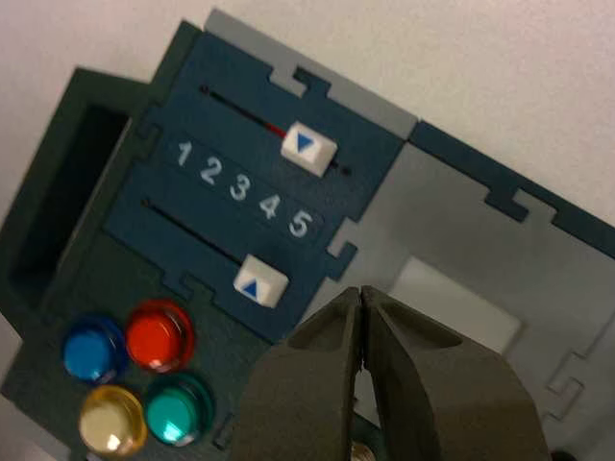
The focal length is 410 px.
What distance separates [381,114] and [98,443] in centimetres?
18.9

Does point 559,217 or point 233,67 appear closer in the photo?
point 559,217

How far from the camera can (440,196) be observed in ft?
0.516

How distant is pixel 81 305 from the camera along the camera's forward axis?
198 millimetres

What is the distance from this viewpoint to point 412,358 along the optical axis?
8.2 cm

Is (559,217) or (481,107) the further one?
(481,107)

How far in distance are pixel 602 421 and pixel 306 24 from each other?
0.256 meters

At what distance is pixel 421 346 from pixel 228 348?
0.368 ft

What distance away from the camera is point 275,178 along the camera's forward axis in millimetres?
172

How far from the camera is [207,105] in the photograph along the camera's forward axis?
178 mm

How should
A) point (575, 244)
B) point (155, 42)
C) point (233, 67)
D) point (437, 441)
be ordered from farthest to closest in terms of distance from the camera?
point (155, 42)
point (233, 67)
point (575, 244)
point (437, 441)

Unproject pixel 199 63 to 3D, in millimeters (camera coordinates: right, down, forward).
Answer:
(-46, -72, 178)

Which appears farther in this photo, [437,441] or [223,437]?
[223,437]

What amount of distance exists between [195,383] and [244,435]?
0.408 feet

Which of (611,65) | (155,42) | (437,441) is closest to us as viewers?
(437,441)

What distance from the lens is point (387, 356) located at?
101 mm

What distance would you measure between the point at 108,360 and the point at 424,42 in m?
0.238

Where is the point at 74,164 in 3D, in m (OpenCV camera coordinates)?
(-0.112, -0.032, 0.204)

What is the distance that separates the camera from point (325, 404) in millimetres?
70

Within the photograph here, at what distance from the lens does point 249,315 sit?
178mm

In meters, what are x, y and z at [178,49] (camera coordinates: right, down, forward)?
(-0.056, -0.079, 0.181)

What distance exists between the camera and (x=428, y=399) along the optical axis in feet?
0.230

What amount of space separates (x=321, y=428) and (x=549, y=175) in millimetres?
217
